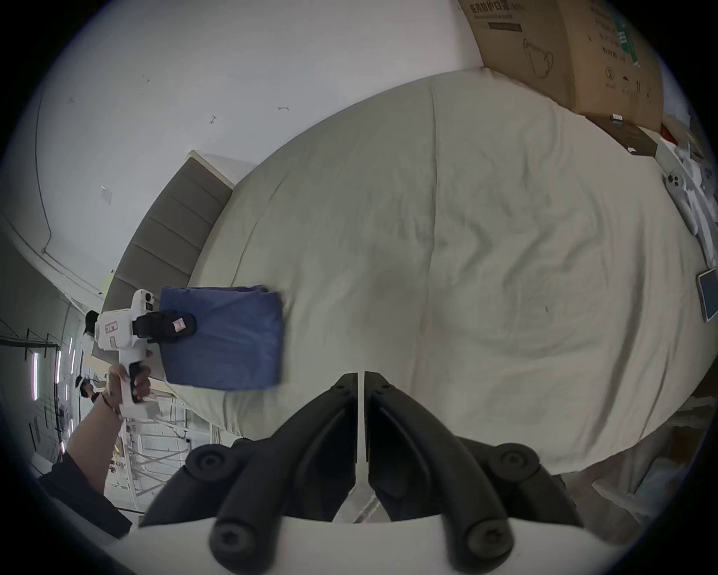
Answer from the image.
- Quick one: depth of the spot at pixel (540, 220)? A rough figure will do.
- 19 centimeters
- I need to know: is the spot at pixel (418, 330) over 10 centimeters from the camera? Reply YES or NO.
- YES
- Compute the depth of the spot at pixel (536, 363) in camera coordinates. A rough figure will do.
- 15 centimeters
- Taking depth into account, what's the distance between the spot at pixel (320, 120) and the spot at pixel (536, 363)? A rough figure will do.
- 114 centimeters
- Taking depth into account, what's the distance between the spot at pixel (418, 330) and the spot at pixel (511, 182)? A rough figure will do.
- 25 centimeters
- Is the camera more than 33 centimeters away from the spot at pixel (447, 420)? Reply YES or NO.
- NO
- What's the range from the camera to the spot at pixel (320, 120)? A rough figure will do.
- 80 centimeters
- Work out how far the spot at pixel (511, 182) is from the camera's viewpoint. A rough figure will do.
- 23 centimeters
